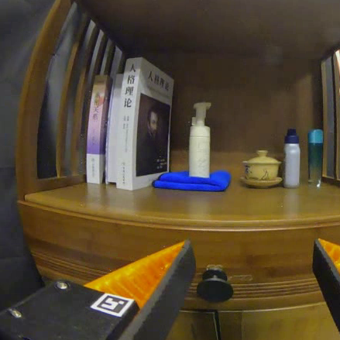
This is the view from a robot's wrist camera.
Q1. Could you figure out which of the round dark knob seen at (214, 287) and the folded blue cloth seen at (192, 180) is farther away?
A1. The folded blue cloth.

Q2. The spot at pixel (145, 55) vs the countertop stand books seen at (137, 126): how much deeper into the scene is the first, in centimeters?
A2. 15.8 cm.

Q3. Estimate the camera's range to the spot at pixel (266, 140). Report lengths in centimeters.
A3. 58.8 cm.

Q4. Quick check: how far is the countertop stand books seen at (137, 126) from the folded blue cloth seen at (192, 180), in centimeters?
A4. 14.8 cm.

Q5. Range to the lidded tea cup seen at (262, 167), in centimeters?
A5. 47.3 cm.

